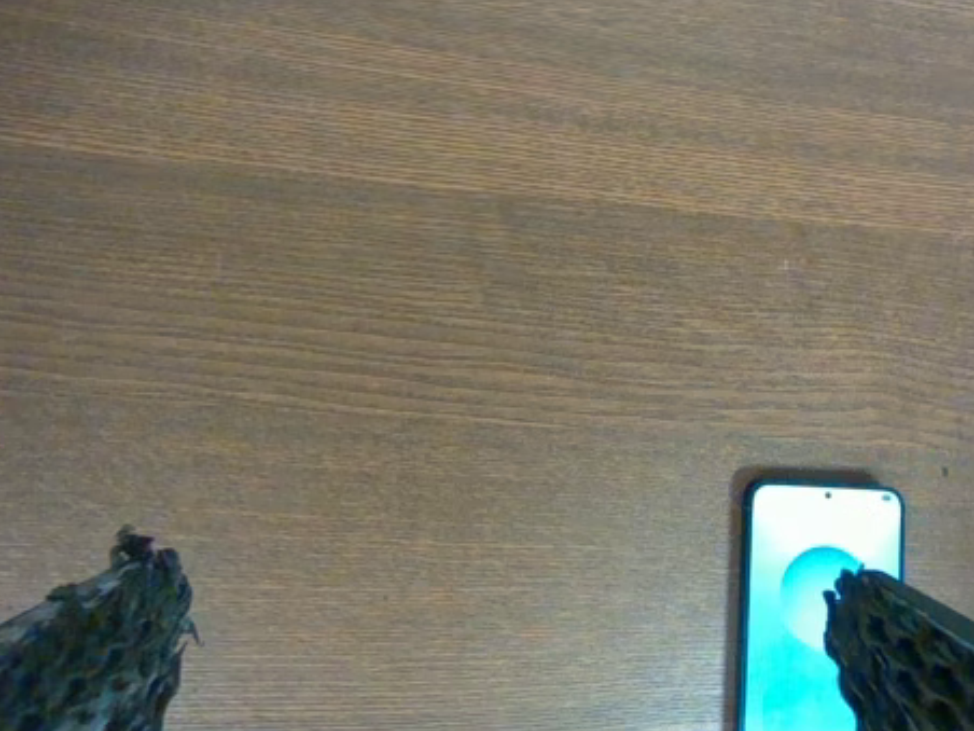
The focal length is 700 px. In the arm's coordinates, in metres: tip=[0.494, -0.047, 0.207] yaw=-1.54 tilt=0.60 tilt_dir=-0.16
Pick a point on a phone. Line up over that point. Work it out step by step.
Phone: at (826, 527)
Where the gripper would land: (458, 495)
Offset right in the image ≈ 0.170 m
Offset up in the image ≈ -0.015 m
Image right, in the arm's axes = (cos(yaw), sin(yaw)) = (cos(-1.54), sin(-1.54)) = (0.031, -1.000)
Image up, in the arm's axes = (-sin(yaw), cos(yaw)) = (1.000, 0.031)
Move = offset right × image right + offset up × image up = 0.170 × (0.031, -1.000) + (-0.015) × (1.000, 0.031) = (-0.010, -0.170) m
Target = tip + move = (0.494, -0.047) + (-0.010, -0.170) = (0.484, -0.217) m
Length of the move = √((-0.010)² + (-0.170)²) = 0.170 m
Lined up before moving (within 0.02 m)? 0.170 ≥ 0.02, so no
